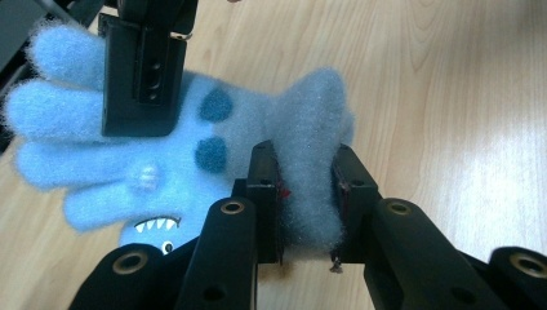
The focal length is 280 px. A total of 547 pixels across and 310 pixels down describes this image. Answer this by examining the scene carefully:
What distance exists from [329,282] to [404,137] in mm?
121

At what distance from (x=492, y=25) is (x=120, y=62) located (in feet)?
0.93

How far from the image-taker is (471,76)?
220 mm

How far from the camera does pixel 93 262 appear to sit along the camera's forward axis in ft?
0.84

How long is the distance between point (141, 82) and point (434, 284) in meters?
0.10

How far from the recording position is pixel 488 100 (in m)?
0.21

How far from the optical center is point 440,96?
0.724ft

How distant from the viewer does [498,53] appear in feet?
0.72

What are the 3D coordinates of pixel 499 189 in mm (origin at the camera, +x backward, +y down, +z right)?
(-182, 22, 149)

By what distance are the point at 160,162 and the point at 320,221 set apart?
0.233 feet

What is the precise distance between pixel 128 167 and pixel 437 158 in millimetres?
199

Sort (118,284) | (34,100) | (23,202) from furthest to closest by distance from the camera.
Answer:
1. (23,202)
2. (34,100)
3. (118,284)

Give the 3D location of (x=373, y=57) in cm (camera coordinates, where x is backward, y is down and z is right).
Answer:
(-25.5, -8.9, 9.1)

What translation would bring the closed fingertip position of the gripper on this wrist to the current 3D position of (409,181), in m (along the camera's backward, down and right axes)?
(-0.088, 0.011, 0.089)

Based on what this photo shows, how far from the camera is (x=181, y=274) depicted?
53 millimetres

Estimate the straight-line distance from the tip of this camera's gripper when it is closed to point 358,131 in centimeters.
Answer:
13.4

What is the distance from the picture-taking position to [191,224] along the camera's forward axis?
11.4cm

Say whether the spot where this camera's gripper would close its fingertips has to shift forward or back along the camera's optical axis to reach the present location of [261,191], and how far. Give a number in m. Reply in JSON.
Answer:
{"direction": "back", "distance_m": 0.047}

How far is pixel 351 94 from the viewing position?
24.6 centimetres

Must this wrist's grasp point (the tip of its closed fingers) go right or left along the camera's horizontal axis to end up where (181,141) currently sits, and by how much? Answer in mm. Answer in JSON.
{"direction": "left", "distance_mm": 48}

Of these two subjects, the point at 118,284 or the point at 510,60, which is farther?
the point at 510,60

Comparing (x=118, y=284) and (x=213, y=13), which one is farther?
(x=213, y=13)

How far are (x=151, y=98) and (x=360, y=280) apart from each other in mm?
168

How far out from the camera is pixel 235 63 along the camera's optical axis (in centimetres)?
30.6

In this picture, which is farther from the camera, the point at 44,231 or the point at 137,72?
the point at 44,231

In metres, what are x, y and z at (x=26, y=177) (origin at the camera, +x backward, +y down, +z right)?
(-0.102, 0.008, -0.091)

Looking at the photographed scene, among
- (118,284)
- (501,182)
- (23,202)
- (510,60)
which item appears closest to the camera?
(118,284)
